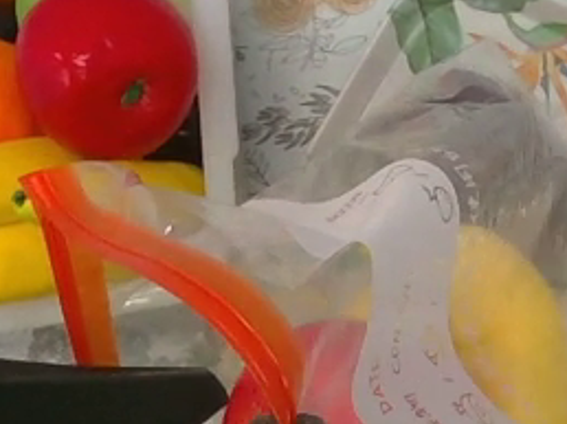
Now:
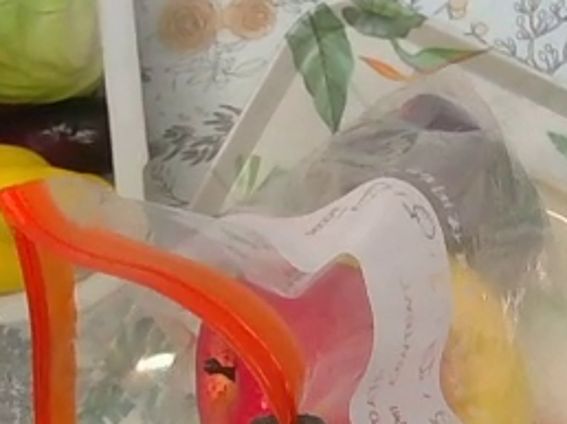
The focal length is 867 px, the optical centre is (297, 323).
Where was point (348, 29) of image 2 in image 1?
[457, 3]
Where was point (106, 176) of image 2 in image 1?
[194, 162]
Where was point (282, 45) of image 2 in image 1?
[385, 20]
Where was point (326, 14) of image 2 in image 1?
out of view
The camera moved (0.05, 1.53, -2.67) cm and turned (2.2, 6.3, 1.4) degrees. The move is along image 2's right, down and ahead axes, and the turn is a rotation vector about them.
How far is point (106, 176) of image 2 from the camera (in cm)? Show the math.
Same point in image 1: (194, 162)
Lens distortion: small
Without the rotation = (194, 162) rotated by (-2.2, -6.3, -1.4) degrees = (93, 197)
Disparity in y = 197 - 176 = 21 px
Pixels from centre = 197 - 323 = -126 px
Depth = (focal length · move down - pixels from centre · move ahead) / disparity = (867 · 1.53 - (-126) · (-2.67)) / 21 = (1326.51 - 336.42) / 21 = 990.09 / 21 = 47.1 cm
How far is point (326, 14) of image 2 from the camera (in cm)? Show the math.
Same point in image 1: out of view, so can't triangulate
Depth ≈ 47.9 cm
